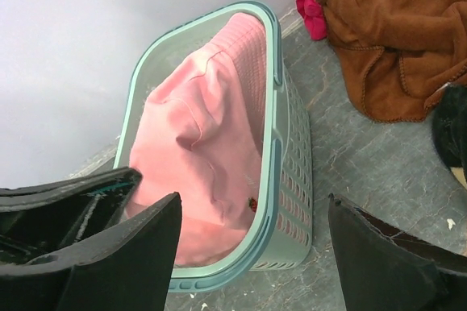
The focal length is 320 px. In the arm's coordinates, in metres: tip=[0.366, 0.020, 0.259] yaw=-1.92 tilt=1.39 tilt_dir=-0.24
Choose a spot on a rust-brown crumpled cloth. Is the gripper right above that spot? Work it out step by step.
Rust-brown crumpled cloth: pixel (403, 39)
Spot straight below the gripper: (363, 273)
Gap right in the image ≈ 0.097 m
Gap up in the image ≈ 0.249 m
Image right, in the arm's axes = (cos(yaw), sin(yaw)) = (cos(-1.92), sin(-1.92)) = (-0.342, -0.940)
Image up, in the arm's axes = (-sin(yaw), cos(yaw)) = (0.940, -0.342)
Move = gap right × image right + gap up × image up = 0.097 × (-0.342, -0.940) + 0.249 × (0.940, -0.342) = (0.201, -0.176) m
Target = tip + move = (0.366, 0.020) + (0.201, -0.176) = (0.567, -0.156) m
Distance to move = √(0.201² + (-0.176)²) = 0.267 m
Lined up (within 0.02 m)? 0.267 ≥ 0.02, so no
